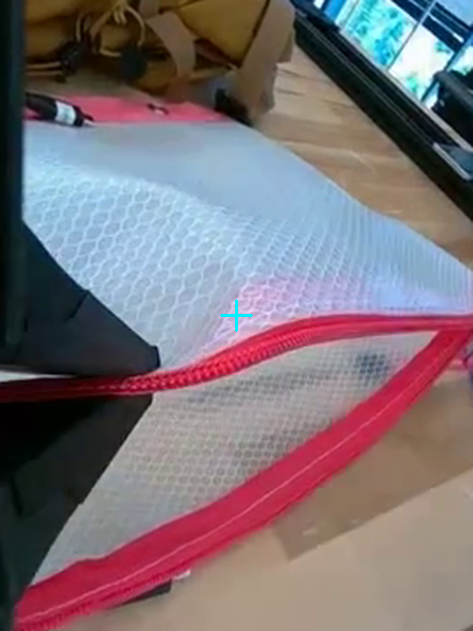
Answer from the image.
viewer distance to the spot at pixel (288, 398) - 22 centimetres
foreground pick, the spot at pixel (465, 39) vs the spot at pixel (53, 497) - the spot at pixel (53, 497)
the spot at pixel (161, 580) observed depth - 16 centimetres
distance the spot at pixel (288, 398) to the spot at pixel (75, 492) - 16 centimetres
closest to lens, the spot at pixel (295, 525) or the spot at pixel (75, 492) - the spot at pixel (75, 492)
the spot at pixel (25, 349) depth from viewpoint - 6 centimetres
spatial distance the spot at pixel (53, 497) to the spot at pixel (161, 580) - 11 centimetres
